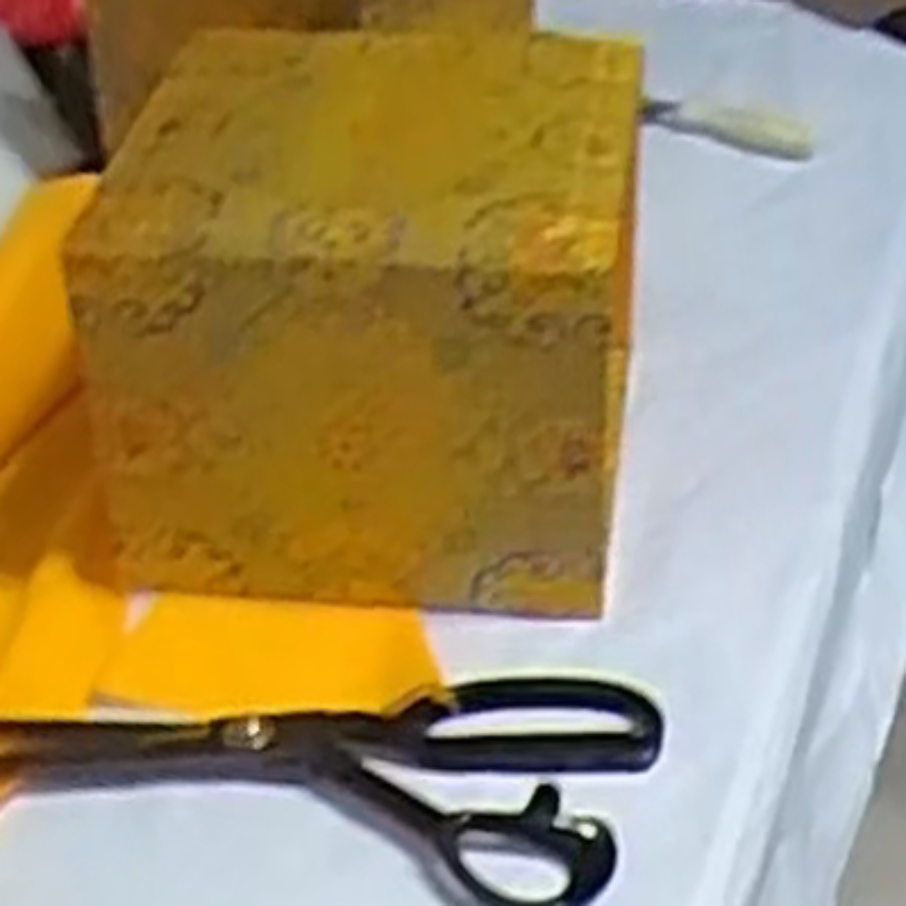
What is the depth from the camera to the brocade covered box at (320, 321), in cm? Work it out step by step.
Edges: (353, 31), (353, 603)
Real span parallel to the image plane ≈ 21.6 cm
Span in pixels = 603 − 31 = 572 px
Focal length ≈ 1760 px
Distance from the camera = focal length × real span ÷ span in pixels = 1760 × 21.6 ÷ 572 = 66.5 cm
